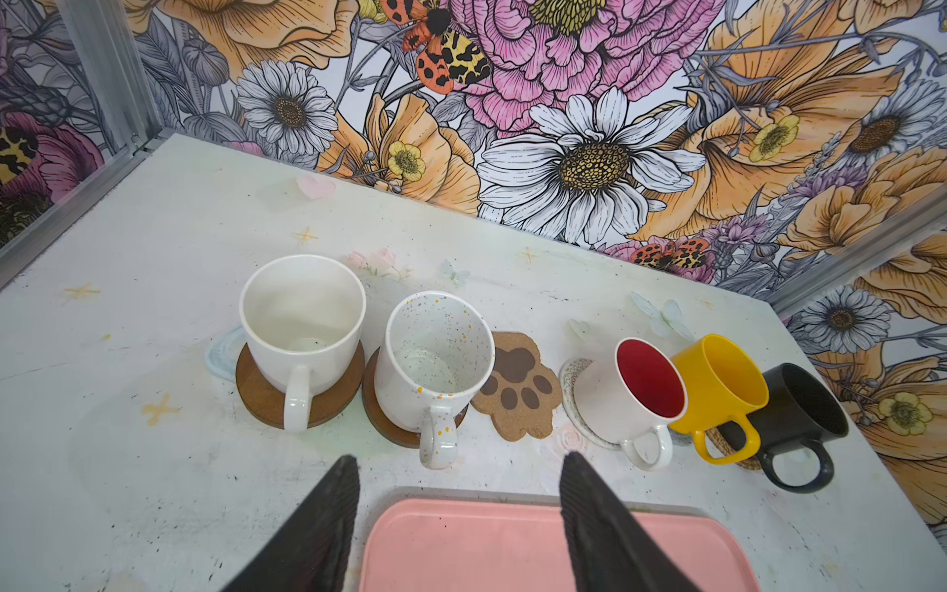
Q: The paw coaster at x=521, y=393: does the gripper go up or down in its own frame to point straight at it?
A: Down.
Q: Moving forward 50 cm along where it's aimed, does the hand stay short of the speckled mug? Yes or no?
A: No.
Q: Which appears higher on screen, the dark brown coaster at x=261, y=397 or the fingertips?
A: The dark brown coaster at x=261, y=397.
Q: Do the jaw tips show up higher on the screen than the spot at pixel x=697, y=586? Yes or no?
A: Yes.
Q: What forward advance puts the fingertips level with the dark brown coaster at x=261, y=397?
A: About 15.3 cm.
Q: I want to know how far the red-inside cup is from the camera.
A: About 37.6 cm.
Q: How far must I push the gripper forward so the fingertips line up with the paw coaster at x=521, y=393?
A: About 22.2 cm.
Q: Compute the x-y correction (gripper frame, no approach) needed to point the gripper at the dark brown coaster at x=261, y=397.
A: 16.6 cm to the left / 11.8 cm down.
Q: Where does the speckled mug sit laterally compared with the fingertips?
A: 2.4 cm to the left.
